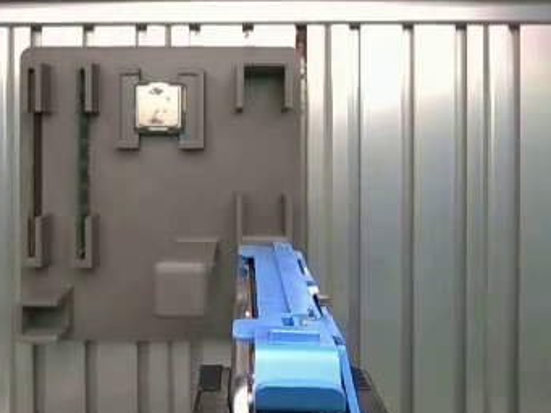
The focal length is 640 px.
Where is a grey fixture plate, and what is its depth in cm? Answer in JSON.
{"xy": [162, 196], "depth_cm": 47.2}
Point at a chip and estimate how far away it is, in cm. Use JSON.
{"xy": [155, 108], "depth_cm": 45.8}
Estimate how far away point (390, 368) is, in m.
0.480
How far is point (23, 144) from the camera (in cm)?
46.8
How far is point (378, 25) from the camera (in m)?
0.479
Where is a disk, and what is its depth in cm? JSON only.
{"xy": [281, 308], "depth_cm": 16.5}
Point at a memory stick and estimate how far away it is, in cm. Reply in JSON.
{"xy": [86, 178], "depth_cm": 46.6}
